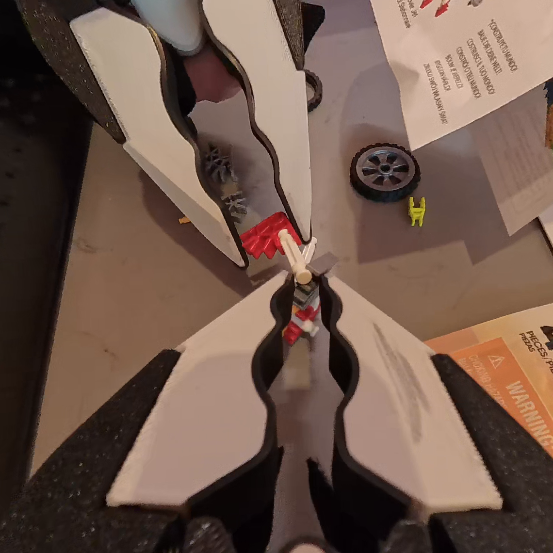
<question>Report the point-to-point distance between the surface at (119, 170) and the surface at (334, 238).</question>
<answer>161 mm</answer>
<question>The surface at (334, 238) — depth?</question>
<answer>247 mm</answer>
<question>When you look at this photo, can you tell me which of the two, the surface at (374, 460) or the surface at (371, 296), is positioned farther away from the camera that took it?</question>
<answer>the surface at (371, 296)</answer>
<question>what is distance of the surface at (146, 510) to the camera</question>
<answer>61 mm</answer>
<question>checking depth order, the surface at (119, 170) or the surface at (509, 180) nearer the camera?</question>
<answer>the surface at (509, 180)</answer>
